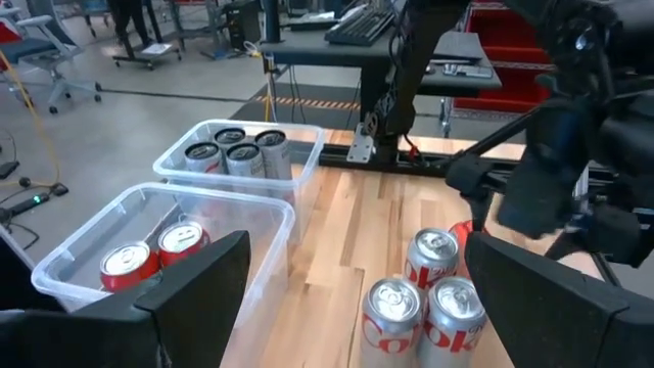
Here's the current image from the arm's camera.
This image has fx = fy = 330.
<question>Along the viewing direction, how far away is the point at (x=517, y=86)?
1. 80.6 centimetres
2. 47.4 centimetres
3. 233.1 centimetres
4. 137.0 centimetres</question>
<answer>3</answer>
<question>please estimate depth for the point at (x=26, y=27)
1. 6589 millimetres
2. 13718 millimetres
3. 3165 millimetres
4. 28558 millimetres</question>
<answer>3</answer>
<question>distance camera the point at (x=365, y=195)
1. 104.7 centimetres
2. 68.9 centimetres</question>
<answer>2</answer>
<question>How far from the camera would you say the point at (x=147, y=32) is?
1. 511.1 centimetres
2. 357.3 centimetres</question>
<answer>1</answer>
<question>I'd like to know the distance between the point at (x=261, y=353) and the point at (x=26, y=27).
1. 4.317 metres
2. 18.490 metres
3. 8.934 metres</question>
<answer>1</answer>
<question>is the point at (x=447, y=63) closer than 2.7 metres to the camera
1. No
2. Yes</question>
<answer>2</answer>
